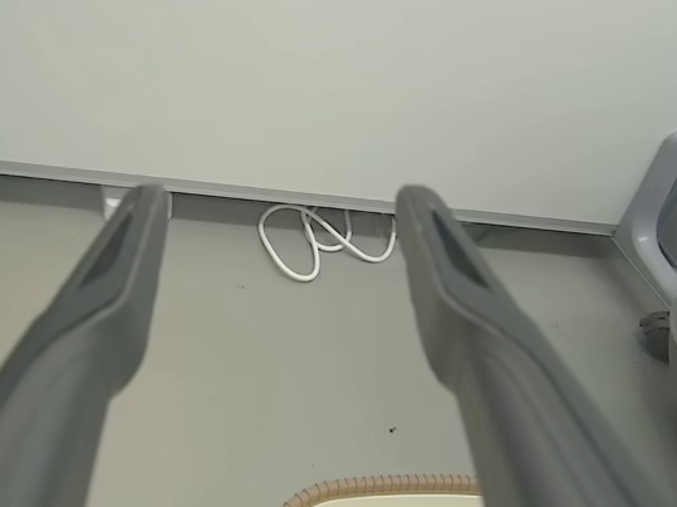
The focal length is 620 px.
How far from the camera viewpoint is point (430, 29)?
0.697 m

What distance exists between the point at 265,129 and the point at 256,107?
0.034 metres

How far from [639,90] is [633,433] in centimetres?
41.2

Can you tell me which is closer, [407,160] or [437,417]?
[437,417]

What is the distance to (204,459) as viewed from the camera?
23.92 inches

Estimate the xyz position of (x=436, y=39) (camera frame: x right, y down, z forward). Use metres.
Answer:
(0.117, -0.254, 0.706)

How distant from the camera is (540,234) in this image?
1006 millimetres

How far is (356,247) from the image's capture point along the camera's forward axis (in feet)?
2.932

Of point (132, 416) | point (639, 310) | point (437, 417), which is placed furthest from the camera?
point (639, 310)

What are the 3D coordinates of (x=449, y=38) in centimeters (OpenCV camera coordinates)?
(13.2, -25.5, 70.6)

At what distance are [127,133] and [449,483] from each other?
0.548 meters

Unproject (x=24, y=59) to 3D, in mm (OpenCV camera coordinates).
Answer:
(-369, -226, 674)

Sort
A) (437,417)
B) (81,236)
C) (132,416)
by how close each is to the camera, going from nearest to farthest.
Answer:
(132,416) → (437,417) → (81,236)

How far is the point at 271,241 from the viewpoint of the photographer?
0.867 m

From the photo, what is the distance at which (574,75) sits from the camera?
2.472 feet

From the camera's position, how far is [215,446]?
62.2cm

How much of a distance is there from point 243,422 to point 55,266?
1.024ft

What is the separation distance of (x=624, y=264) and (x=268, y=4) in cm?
68.1

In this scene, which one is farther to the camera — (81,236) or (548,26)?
(81,236)

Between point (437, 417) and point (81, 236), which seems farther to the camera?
point (81, 236)

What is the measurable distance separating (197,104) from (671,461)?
670 mm

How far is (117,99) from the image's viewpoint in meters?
0.720

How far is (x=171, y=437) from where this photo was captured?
2.026 feet
